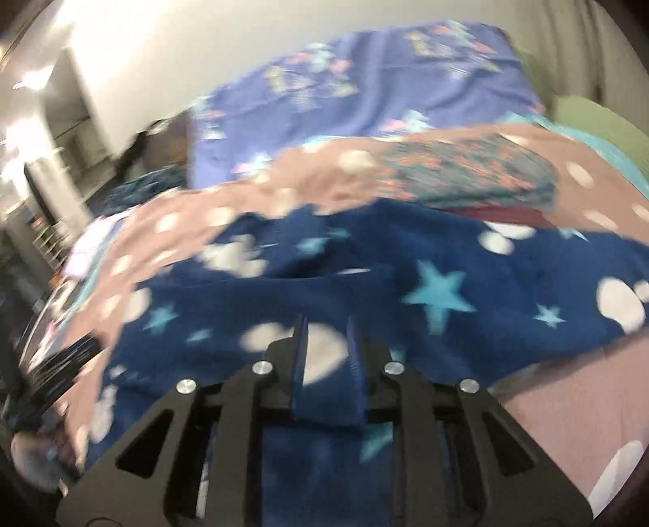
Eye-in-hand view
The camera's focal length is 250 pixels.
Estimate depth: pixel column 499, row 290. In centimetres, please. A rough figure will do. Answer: 16
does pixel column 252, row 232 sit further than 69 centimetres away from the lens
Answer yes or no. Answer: no
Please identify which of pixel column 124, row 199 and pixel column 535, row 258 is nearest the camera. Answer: pixel column 535, row 258
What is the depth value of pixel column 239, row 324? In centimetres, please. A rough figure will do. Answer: 22
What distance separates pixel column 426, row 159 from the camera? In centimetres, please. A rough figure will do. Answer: 28
